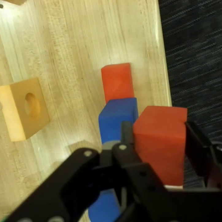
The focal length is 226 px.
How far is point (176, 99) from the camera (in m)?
1.349
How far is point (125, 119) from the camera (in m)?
0.227
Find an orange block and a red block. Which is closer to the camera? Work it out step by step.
Orange block: at (21, 107), depth ≈ 29.5 cm
Red block: at (161, 145), depth ≈ 15.9 cm
Comparison: 15.9 < 29.5
Answer: red block
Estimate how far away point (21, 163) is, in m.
0.399
